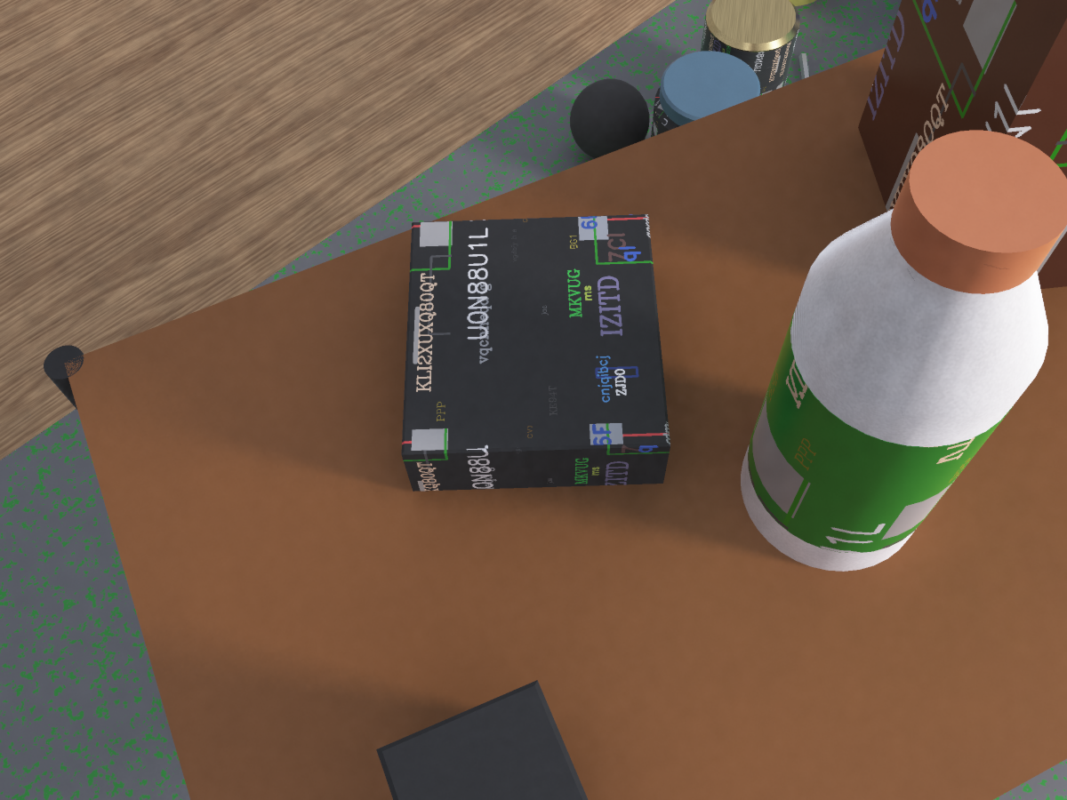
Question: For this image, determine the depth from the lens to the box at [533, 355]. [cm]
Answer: Approximately 30.9 cm

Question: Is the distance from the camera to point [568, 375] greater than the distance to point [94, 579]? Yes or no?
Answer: No

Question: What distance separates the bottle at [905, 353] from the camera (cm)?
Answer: Approximately 21.3 cm

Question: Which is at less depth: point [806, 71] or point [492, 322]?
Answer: Point [492, 322]

